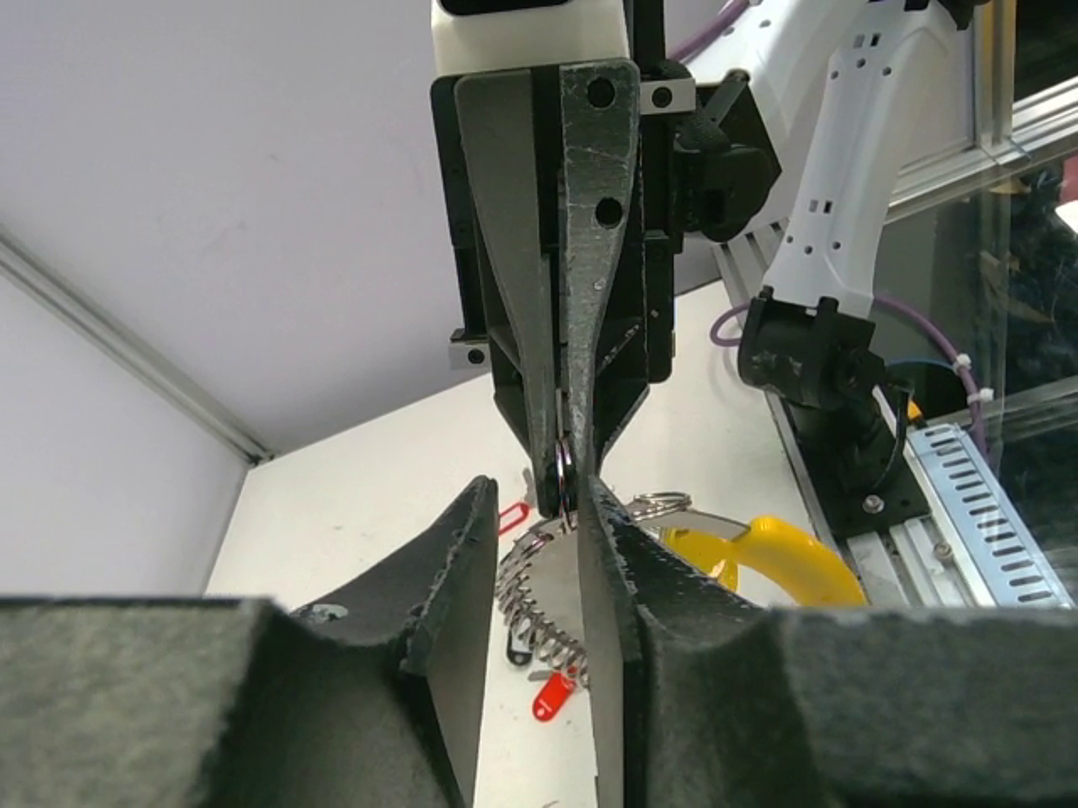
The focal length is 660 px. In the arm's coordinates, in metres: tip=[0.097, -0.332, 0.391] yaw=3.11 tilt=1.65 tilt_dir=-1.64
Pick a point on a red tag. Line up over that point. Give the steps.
Red tag: at (548, 694)
Spot straight below the gripper: (554, 507)
Error right in the picture ≈ -0.184 m
Error up in the picture ≈ 0.116 m, ignoring height (the point only appears below the landing spot because of the viewpoint)
Picture right, in the arm's axes = (cos(yaw), sin(yaw)) = (cos(3.11), sin(3.11)) = (-1.000, 0.032)
Picture up, in the arm's axes = (-sin(yaw), cos(yaw)) = (-0.032, -1.000)
Move = error right × picture right + error up × picture up = -0.184 × (-1.000, 0.032) + 0.116 × (-0.032, -1.000) = (0.180, -0.122) m
New position = tip + move = (0.097, -0.332) + (0.180, -0.122) = (0.277, -0.454) m
Distance to move = √(0.180² + (-0.122)²) = 0.217 m
Already lined up (within 0.02 m)? 0.217 ≥ 0.02, so no
